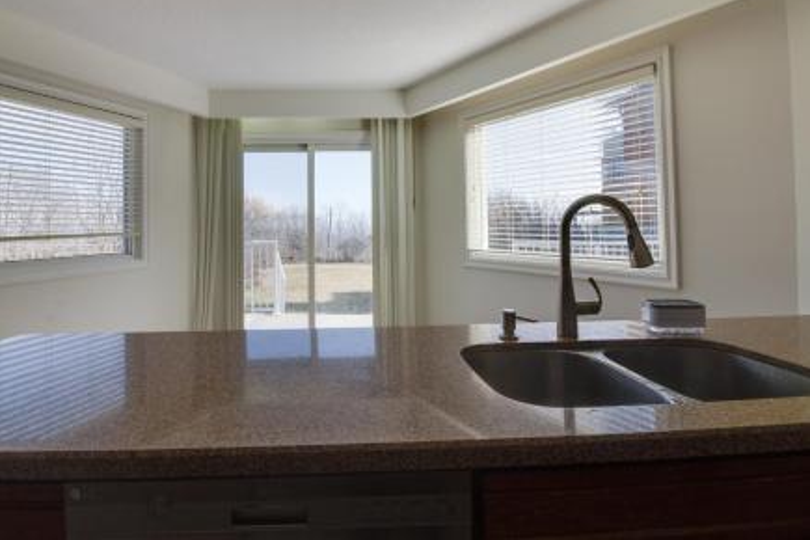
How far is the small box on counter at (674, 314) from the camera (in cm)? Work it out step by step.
Edge pixels: (641, 316), (706, 316)
True size ≈ 18.5 cm
Apparent size = 706 − 641 = 65 px
Focal length ≈ 460 px
Depth = focal length × true size ÷ apparent size = 460 × 18.5 ÷ 65 = 130.9 cm
